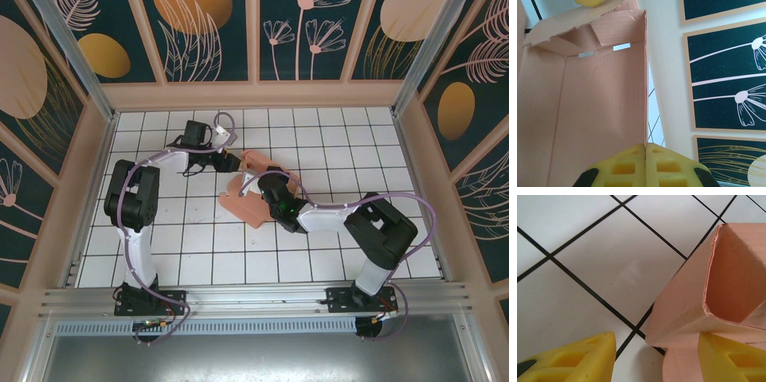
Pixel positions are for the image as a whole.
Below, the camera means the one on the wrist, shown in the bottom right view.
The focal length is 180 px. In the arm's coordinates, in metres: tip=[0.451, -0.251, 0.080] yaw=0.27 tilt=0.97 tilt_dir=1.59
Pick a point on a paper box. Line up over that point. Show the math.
Paper box: pixel (747, 269)
Spot straight below the gripper: (628, 351)
Error right in the image ≈ 0.021 m
Error up in the image ≈ 0.022 m
Image right, in the arm's axes = (cos(yaw), sin(yaw)) = (cos(0.27), sin(0.27)) = (0.964, 0.267)
Image up, in the arm's axes = (-sin(yaw), cos(yaw)) = (-0.267, 0.964)
Move = error right · image right + error up · image up = 0.021 · (0.964, 0.267) + 0.022 · (-0.267, 0.964) = (0.014, 0.027) m
New position = tip + move = (0.451, -0.251) + (0.014, 0.027) = (0.465, -0.224) m
Distance to move = √(0.014² + 0.027²) = 0.030 m
Lined up to begin with (within 0.02 m)? 0.030 ≥ 0.02, so no
